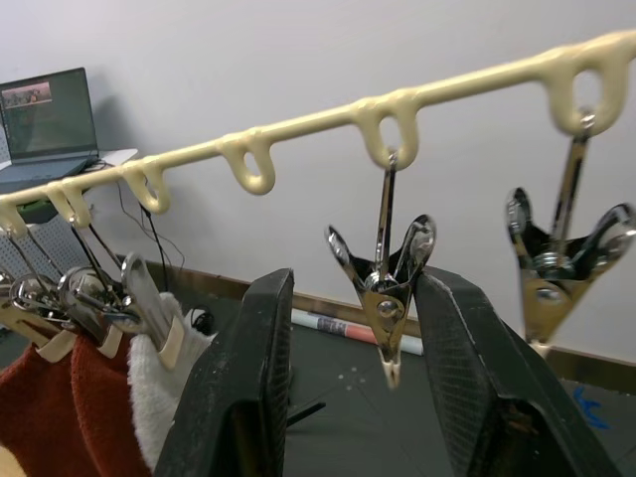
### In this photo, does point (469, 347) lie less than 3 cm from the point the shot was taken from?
No

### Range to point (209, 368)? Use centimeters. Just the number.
6.6

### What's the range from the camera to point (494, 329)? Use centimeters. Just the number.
6.9

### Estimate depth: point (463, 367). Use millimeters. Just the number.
70

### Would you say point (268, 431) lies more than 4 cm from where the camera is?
Yes

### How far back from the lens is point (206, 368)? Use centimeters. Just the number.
6.7

